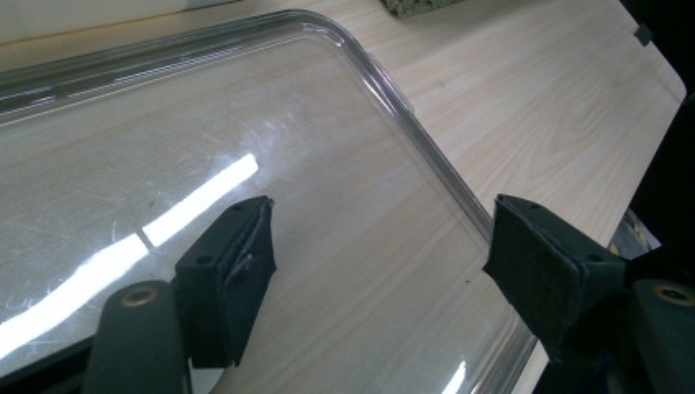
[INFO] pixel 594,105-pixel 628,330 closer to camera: Pixel 628,330
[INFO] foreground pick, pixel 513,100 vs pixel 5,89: Pixel 5,89
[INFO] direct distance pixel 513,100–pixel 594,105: 10.8 cm
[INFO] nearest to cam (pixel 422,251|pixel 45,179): Pixel 45,179
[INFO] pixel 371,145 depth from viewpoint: 17.5 cm
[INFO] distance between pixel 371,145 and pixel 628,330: 13.0 cm
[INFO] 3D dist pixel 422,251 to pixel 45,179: 14.4 cm
